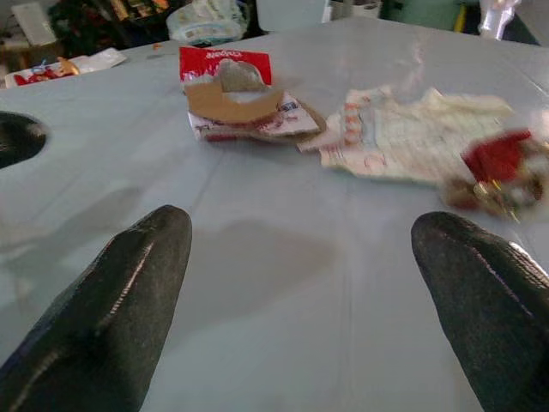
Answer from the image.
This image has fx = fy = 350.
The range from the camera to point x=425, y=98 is 0.332 m.
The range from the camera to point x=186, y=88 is 0.394 m.
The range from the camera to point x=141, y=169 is 0.292 m.
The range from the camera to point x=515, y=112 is 0.363 m.
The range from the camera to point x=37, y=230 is 0.234 m.
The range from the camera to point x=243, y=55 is 0.416 m.
